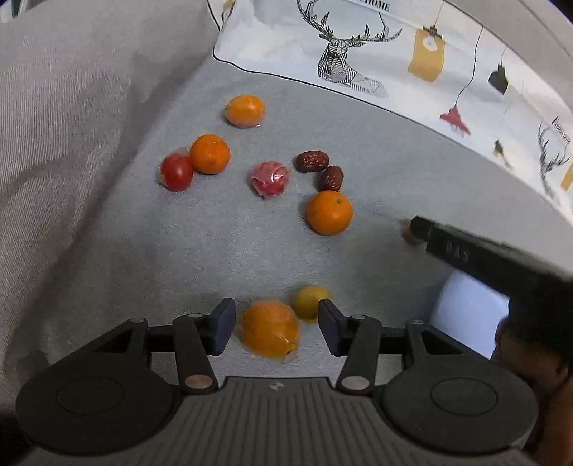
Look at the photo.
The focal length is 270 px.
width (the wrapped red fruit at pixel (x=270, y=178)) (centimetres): 3.4
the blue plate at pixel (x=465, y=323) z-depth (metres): 0.217
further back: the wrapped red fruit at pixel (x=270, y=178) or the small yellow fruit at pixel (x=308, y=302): wrapped red fruit
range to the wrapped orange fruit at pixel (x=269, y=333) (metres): 0.137
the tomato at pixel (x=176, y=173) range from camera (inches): 8.5
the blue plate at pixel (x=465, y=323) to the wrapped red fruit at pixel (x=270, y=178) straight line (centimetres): 24.5
